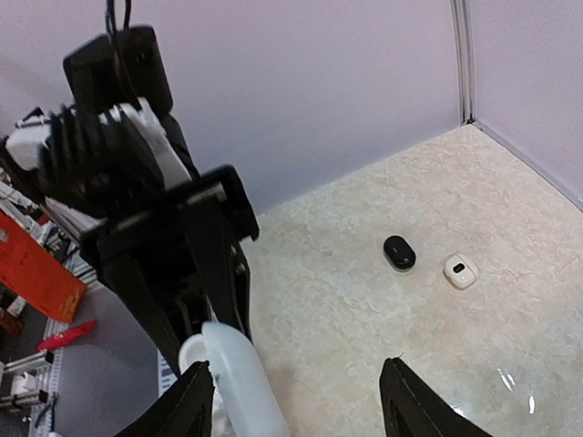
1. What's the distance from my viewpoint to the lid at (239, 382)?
0.098 meters
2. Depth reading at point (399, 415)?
0.076 meters
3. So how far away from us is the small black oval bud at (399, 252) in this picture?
0.476 meters
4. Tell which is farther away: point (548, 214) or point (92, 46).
point (548, 214)
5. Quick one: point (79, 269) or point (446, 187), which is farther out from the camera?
point (79, 269)
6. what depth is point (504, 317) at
0.357 meters
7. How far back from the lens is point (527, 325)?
0.333 meters
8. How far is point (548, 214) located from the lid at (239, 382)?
0.587 meters
